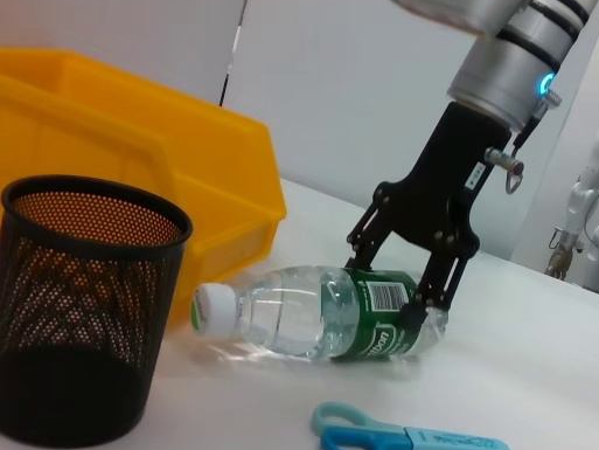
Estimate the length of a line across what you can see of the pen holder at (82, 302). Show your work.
Real span ≈ 12.9 cm
Edge pixels: (90, 445), (97, 179)
Span in the image = √((97 − 90)² + (445 − 179)²) = 266 px
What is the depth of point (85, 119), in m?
0.423
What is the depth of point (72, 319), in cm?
30.9
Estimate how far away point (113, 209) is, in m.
0.366
